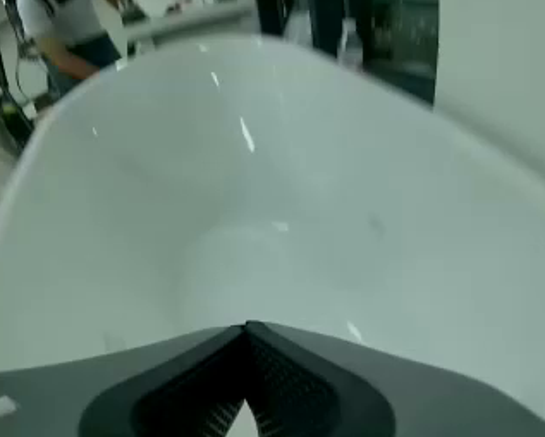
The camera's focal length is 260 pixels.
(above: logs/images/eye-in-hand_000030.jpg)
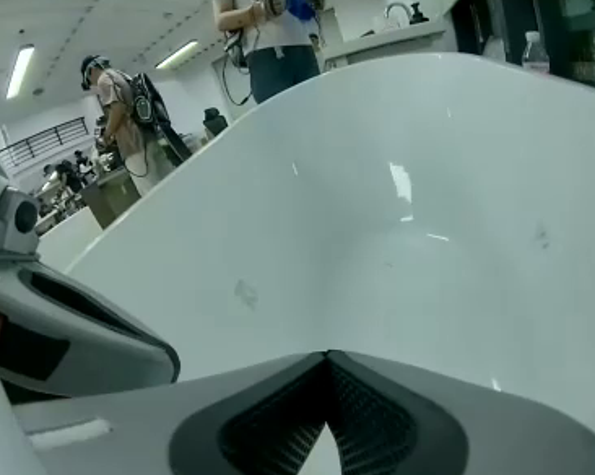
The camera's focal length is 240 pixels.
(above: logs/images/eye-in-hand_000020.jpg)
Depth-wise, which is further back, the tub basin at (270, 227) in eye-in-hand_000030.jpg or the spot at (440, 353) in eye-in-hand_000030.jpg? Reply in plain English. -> The tub basin at (270, 227) in eye-in-hand_000030.jpg, it's more distant.
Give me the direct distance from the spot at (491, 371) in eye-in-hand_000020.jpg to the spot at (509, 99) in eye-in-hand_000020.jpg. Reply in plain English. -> approx 50cm
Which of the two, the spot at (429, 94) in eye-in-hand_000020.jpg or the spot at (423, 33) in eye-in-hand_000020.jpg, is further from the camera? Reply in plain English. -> The spot at (423, 33) in eye-in-hand_000020.jpg is further.
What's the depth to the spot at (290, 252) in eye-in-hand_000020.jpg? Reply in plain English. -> Around 63cm.
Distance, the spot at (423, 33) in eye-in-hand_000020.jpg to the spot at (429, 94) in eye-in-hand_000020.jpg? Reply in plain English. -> 40cm
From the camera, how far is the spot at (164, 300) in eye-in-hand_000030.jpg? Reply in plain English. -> I'd say 63cm.
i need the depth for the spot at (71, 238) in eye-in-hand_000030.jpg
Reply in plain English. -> It's 43cm away.
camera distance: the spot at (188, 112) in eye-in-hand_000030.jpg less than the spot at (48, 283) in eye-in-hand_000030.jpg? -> no
